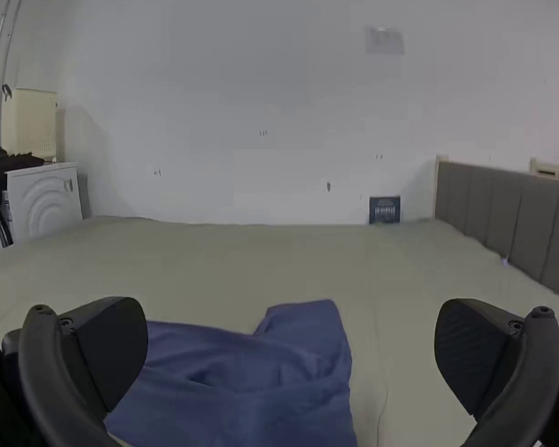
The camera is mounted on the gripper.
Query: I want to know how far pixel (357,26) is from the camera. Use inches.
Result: Around 41.8 inches
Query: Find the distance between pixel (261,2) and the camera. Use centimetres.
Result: Around 106.1 centimetres
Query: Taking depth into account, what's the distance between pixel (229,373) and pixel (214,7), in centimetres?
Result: Around 165.3 centimetres
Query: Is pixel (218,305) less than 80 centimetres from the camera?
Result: Yes
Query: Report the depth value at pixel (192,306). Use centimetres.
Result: Around 62.0 centimetres
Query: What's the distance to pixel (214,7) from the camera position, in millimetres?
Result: Around 1082 millimetres
